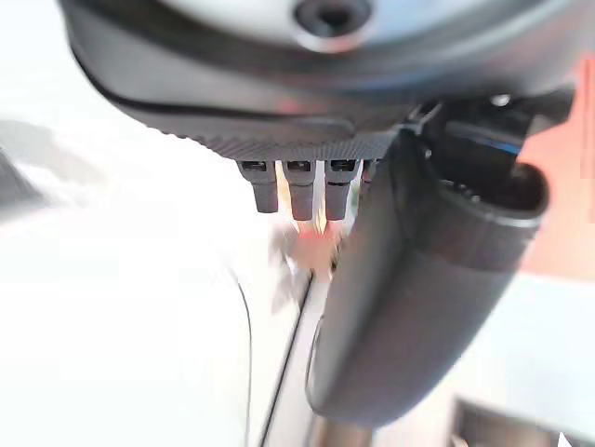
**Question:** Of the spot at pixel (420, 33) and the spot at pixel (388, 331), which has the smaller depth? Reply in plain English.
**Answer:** Between the spot at pixel (420, 33) and the spot at pixel (388, 331), the one closer to the camera is the spot at pixel (420, 33).

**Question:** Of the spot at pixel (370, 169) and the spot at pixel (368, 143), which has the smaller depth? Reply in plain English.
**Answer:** Between the spot at pixel (370, 169) and the spot at pixel (368, 143), the one closer to the camera is the spot at pixel (368, 143).

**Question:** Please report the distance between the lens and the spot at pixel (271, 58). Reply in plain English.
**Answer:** The camera is separated from the spot at pixel (271, 58) by 4.7 cm.

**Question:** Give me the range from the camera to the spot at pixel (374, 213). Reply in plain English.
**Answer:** The z-distance from the camera to the spot at pixel (374, 213) is 6.2 cm.

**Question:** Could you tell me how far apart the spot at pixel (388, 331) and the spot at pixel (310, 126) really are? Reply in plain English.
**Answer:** The direct distance between the spot at pixel (388, 331) and the spot at pixel (310, 126) works out to 4.8 cm.

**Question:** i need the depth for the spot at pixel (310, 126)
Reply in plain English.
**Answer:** The spot at pixel (310, 126) has a depth from the camera of 6.1 cm.

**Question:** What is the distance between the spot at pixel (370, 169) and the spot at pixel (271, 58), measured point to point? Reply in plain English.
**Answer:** As the crow flies, the spot at pixel (370, 169) to the spot at pixel (271, 58) is 8.9 cm.

